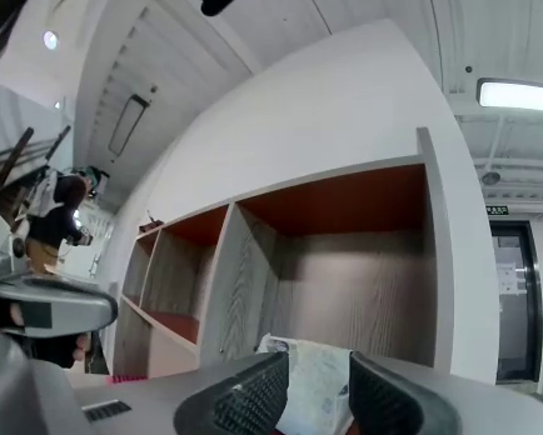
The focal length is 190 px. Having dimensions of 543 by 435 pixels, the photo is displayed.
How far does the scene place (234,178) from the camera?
2.228 ft

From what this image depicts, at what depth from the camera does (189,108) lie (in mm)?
2365

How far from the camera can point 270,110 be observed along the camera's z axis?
84.1 cm

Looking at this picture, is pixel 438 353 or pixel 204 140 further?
pixel 204 140

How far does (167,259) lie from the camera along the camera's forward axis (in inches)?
18.98

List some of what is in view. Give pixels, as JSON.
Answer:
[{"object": "pack", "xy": [319, 404]}]

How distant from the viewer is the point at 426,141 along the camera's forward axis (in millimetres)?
146

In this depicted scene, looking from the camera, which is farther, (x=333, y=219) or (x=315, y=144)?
(x=315, y=144)

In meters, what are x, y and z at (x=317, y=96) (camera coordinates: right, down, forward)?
(0.151, -0.461, 0.663)

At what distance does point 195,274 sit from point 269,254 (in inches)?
12.17

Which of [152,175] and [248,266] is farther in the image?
[152,175]

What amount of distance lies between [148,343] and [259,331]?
0.589m

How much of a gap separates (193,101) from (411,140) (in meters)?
2.681

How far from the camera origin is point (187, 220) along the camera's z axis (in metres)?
0.406

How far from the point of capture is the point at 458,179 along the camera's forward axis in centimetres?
22.3

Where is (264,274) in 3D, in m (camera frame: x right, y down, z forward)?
(-0.014, 0.096, 0.314)

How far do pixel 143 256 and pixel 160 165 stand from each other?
1.836 metres

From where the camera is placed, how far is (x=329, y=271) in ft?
0.933
